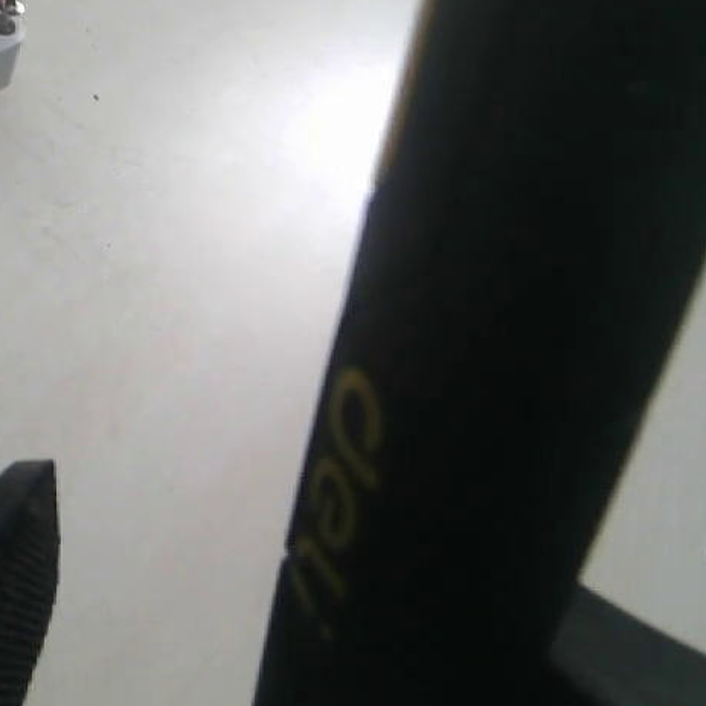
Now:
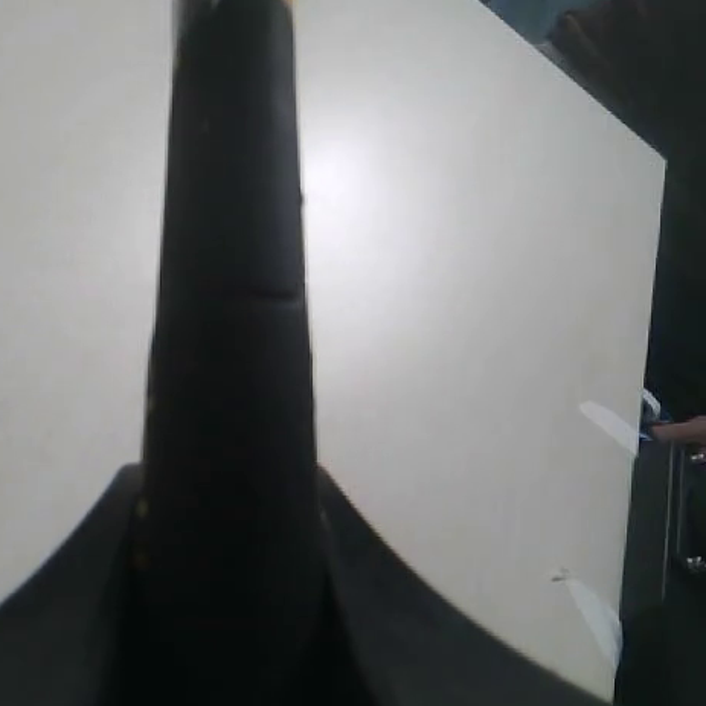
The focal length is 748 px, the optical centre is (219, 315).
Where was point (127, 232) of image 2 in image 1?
[267, 100]
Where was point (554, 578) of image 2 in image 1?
[705, 554]
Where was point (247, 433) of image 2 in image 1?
moved
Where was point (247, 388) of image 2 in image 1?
moved
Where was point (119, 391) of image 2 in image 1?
[255, 282]
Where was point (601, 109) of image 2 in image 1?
out of view
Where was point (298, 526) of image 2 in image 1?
on the gripper
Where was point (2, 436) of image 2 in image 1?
[126, 315]
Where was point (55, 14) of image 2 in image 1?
out of view
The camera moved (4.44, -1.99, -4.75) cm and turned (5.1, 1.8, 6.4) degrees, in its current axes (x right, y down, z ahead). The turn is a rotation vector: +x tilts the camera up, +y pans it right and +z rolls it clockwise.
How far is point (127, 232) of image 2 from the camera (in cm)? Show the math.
Match in image 1: (267, 100)
Lens distortion: small
With the camera's turn undone = (267, 100) rotated by (-5.1, -1.8, -6.4) degrees = (223, 168)
Disparity in x = 223 − 127 = 96 px
Pixels from centre = 223 − 219 = 4 px
Depth = (focal length × move right − pixels from centre × move ahead) ÷ disparity = (748 × 4.44 − 4 × (-4.75)) ÷ 96 = (3321.12 − (-19)) ÷ 96 = 3340.12 ÷ 96 = 34.8 cm
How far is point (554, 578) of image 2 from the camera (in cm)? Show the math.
Match in image 1: (705, 554)
Lens distortion: small
With the camera's turn undone = (705, 554) rotated by (-5.1, -1.8, -6.4) degrees = (713, 568)
Disparity in x = 713 − 554 = 159 px
Pixels from centre = 713 − 219 = 494 px
Depth = (focal length × move right − pixels from centre × move ahead) ÷ disparity = (748 × 4.44 − 494 × (-4.75)) ÷ 159 = (3321.12 − (-2346.5)) ÷ 159 = 5667.62 ÷ 159 = 35.6 cm
